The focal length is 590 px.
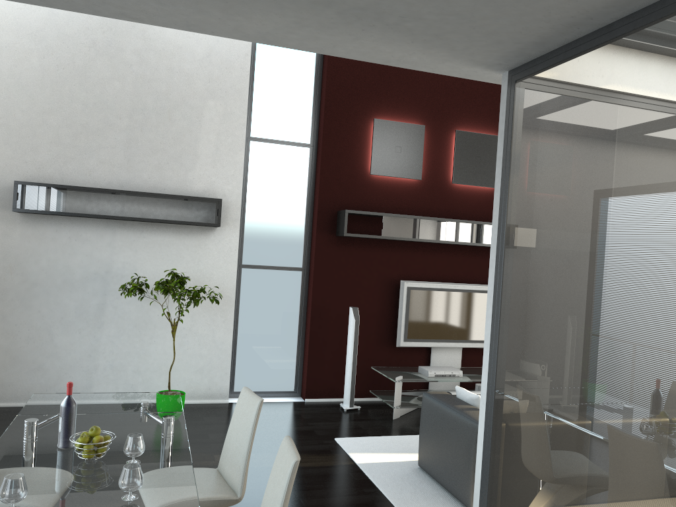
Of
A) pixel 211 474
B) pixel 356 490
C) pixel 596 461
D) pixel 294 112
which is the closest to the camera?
pixel 596 461

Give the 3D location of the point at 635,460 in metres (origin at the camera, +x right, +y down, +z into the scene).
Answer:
(0.96, 0.67, 1.90)

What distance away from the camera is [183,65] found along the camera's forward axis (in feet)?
21.1

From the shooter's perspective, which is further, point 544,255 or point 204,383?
point 204,383

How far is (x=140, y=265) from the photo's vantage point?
6.34 metres

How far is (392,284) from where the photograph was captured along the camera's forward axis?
23.7ft

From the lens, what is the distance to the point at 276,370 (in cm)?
704

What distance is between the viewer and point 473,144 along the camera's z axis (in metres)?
7.46

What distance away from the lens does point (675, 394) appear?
1.77m

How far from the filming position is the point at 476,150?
747 cm

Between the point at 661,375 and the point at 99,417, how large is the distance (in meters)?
2.98

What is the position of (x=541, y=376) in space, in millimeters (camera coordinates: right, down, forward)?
(824, 498, 2369)

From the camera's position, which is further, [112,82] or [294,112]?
[294,112]

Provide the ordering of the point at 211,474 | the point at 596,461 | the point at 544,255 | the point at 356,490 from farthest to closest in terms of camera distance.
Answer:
the point at 356,490, the point at 211,474, the point at 544,255, the point at 596,461

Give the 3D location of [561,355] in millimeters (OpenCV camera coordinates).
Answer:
(864, 394, 2264)

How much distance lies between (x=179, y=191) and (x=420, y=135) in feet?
9.80

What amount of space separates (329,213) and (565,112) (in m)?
4.74

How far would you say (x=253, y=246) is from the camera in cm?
692

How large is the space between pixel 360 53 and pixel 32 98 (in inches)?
185

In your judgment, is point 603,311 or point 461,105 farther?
point 461,105

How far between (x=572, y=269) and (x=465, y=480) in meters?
2.53

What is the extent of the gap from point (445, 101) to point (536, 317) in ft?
17.8

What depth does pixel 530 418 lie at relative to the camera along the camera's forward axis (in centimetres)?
242
